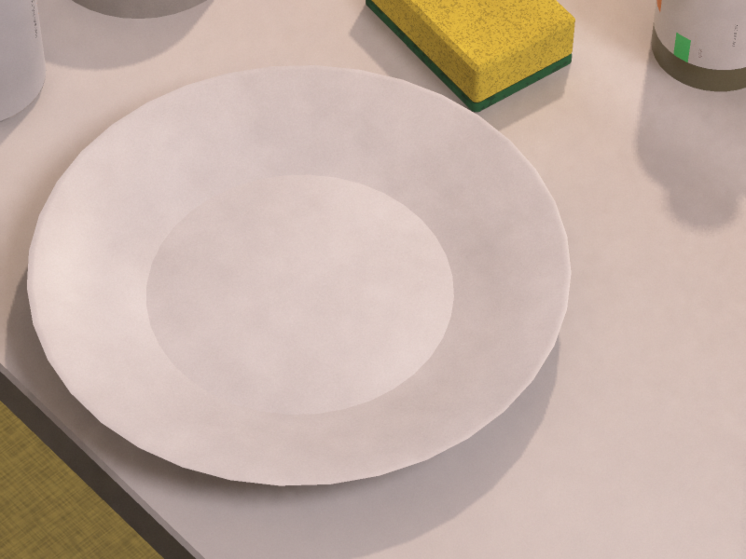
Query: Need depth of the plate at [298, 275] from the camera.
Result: 115.2 cm
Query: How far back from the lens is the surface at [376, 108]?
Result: 119.7 cm
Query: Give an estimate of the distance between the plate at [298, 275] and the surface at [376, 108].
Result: 9.5 cm
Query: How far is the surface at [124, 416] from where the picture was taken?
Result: 108.2 cm
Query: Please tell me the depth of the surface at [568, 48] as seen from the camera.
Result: 122.9 cm
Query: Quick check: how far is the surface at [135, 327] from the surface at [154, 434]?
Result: 7.0 cm
